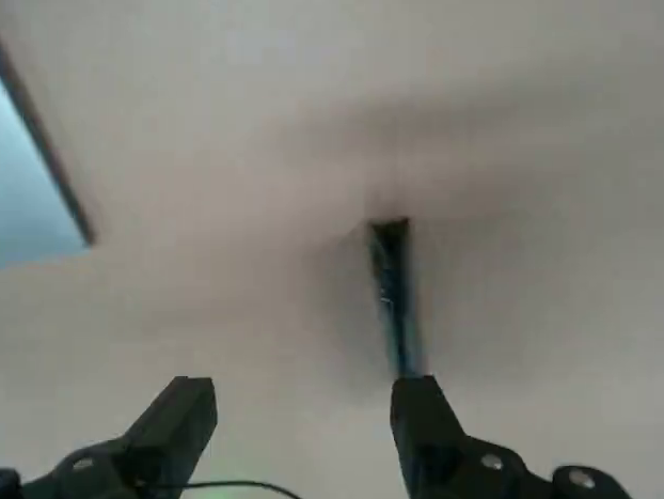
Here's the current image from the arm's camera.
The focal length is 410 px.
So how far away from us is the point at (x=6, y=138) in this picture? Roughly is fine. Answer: 28cm
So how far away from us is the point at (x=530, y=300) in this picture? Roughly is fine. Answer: 32cm
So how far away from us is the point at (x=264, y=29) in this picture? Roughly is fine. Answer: 25cm
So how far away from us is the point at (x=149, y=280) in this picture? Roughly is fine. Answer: 34cm
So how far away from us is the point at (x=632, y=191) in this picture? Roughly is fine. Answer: 28cm
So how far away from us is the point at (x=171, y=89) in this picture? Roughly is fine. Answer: 27cm
